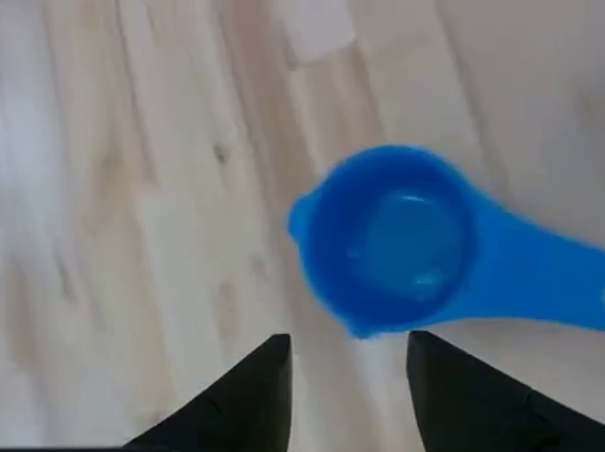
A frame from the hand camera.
Is the medium blue cup seen at (395,265) located at the right of the gripper, in this picture? Return JSON. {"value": true}
For this image, determine the depth of the medium blue cup seen at (395,265). (in cm) Return JSON. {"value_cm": 24.3}
